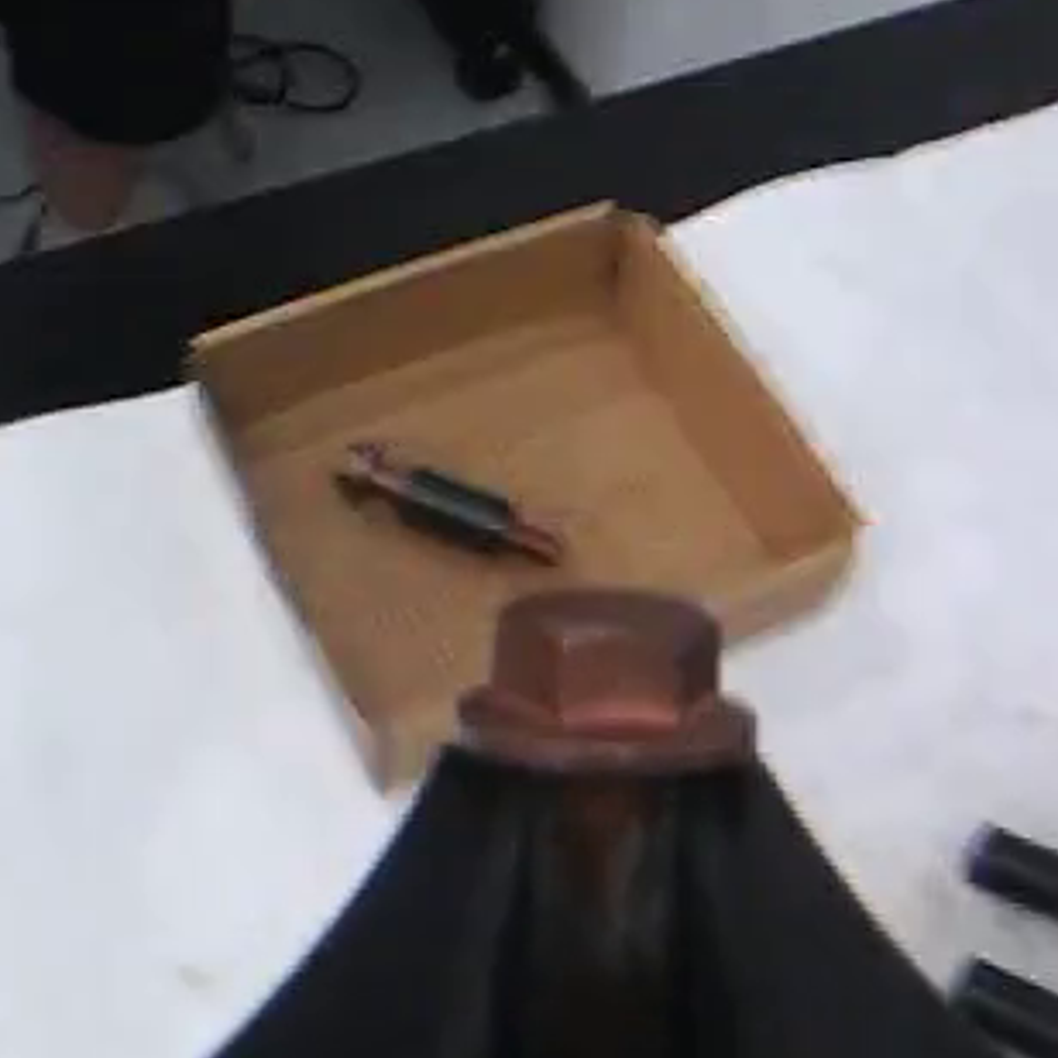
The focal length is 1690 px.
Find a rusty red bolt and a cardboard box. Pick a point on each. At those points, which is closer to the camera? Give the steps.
Rusty red bolt: at (589, 664), depth ≈ 10.6 cm
Cardboard box: at (788, 482), depth ≈ 53.8 cm
Comparison: 10.6 < 53.8
Answer: rusty red bolt
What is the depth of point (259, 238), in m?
0.611
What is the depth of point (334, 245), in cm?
61.2
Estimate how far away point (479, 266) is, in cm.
55.0
